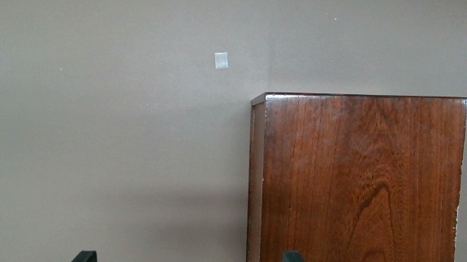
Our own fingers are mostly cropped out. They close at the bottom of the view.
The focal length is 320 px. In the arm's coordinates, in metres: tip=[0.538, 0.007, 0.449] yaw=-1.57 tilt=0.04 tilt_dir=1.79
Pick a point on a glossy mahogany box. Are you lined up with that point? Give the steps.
Glossy mahogany box: pixel (358, 211)
Spot straight below the gripper: (214, 150)
Error right in the picture ≈ 0.192 m
Error up in the picture ≈ -0.055 m
Picture right, in the arm's axes = (cos(yaw), sin(yaw)) = (cos(-1.57), sin(-1.57)) = (0.001, -1.000)
Picture up, in the arm's axes = (-sin(yaw), cos(yaw)) = (1.000, 0.001)
Move = error right * picture right + error up * picture up = 0.192 * (0.001, -1.000) + (-0.055) * (1.000, 0.001) = (-0.055, -0.192) m
Target = tip + move = (0.538, 0.007) + (-0.055, -0.192) = (0.483, -0.185) m
Length of the move = sqrt((-0.055)^2 + (-0.192)^2) = 0.200 m
Lined up (within 0.02 m)? 0.200 >= 0.02, so no
